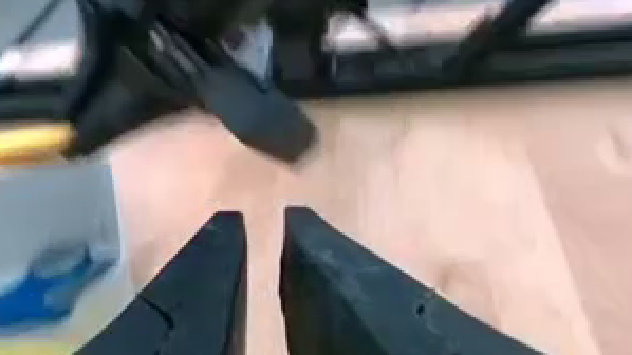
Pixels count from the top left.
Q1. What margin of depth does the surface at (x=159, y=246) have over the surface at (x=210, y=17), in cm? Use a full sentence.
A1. How much farther the surface at (x=159, y=246) is than the surface at (x=210, y=17) from the camera: 22.0 cm.

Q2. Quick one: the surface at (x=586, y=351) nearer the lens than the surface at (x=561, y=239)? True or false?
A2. True.

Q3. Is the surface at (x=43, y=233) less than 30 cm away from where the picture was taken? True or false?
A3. False.

